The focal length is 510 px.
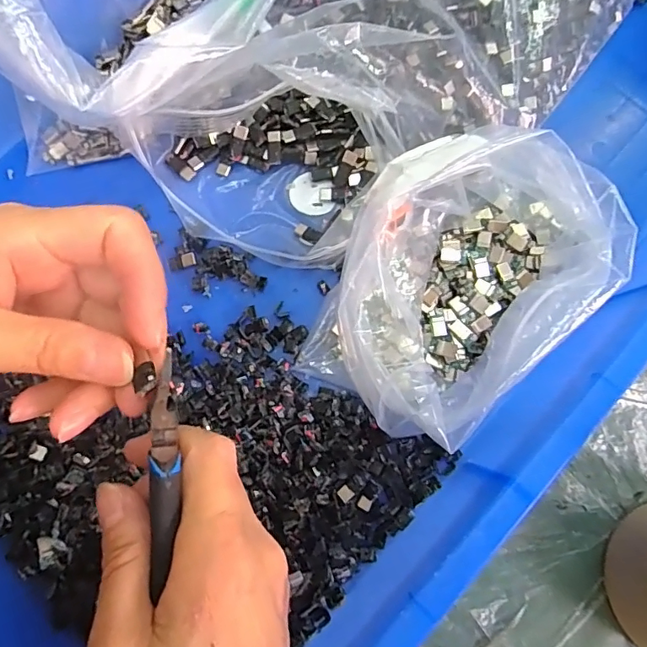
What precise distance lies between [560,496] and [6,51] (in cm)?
34.8

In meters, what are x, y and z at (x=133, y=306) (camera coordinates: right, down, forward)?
(-0.063, -0.006, 0.169)

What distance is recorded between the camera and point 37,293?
0.182 metres

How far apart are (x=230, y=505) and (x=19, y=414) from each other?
0.276 feet

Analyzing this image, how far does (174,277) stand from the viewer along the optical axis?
303 millimetres

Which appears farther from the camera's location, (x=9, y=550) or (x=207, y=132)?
(x=207, y=132)

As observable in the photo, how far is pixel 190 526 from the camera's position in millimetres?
168

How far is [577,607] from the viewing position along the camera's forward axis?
274 millimetres

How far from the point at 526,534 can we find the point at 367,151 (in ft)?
0.779

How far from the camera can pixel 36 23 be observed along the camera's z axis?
216 mm

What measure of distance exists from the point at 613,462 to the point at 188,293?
0.263 meters

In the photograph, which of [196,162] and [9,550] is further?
[196,162]

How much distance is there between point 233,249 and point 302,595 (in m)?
0.195

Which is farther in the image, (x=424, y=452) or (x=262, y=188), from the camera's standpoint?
(x=262, y=188)

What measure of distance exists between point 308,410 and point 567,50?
0.890 ft

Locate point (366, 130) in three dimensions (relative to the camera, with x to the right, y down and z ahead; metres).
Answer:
(0.026, -0.116, 0.302)

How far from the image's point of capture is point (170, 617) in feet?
0.510

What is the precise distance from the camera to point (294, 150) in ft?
1.015

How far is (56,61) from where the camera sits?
0.230 metres

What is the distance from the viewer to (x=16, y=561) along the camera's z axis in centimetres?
25.9

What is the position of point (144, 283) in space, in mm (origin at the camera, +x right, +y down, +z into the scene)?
(-60, -13, 169)
